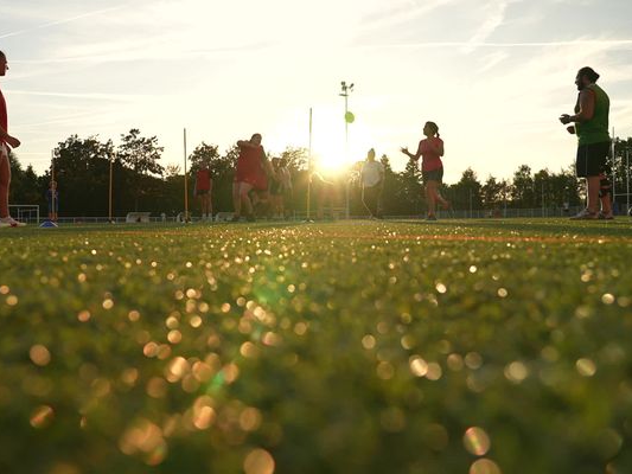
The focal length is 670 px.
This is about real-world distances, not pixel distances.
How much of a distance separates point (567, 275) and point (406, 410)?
1876 millimetres

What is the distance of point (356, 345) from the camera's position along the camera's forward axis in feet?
4.36

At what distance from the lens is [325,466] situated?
2.38 feet

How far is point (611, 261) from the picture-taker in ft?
10.6

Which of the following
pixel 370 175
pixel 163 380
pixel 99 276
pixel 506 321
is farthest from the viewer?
pixel 370 175

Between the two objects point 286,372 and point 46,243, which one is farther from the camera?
point 46,243

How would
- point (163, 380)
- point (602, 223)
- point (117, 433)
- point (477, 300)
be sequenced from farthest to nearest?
point (602, 223) → point (477, 300) → point (163, 380) → point (117, 433)

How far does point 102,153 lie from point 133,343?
78630mm

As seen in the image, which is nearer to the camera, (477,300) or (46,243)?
(477,300)

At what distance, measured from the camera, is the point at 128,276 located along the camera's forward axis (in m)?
2.65

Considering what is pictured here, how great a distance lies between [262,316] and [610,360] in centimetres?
85

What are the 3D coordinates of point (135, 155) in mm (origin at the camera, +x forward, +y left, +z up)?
(74932, 20174, 9089)

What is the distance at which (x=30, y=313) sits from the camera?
1.76 m

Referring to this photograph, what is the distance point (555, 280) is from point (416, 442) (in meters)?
1.81

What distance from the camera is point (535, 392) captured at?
976mm

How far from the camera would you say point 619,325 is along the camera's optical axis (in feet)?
5.06

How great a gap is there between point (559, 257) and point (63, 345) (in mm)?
2736

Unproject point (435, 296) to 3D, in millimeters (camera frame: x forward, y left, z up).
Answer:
(2090, -372, -186)

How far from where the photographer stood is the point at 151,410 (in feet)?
2.97

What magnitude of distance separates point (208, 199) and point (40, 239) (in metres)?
16.8

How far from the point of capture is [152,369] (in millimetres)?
1168

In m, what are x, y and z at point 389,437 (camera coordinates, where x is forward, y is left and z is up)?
(0.82, -0.09, -0.24)

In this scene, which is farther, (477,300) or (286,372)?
(477,300)
